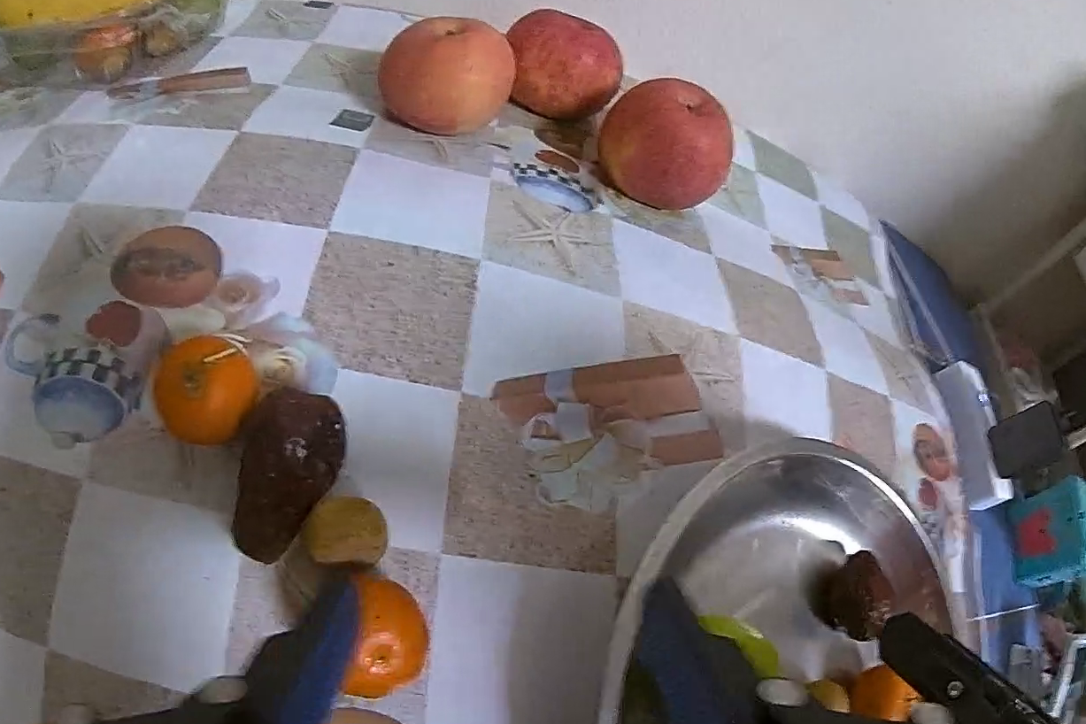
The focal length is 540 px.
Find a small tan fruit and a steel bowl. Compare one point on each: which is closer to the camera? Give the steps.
Small tan fruit: at (345, 529), depth ≈ 15.5 cm
Steel bowl: at (749, 542), depth ≈ 21.4 cm
Comparison: 15.5 < 21.4
Closer: small tan fruit
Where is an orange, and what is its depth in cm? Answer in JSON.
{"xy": [389, 653], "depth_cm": 13.8}
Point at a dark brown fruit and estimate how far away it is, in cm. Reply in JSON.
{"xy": [296, 437], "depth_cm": 15.2}
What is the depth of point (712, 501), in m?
0.185
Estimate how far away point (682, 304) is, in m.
0.248
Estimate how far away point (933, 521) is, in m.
0.260
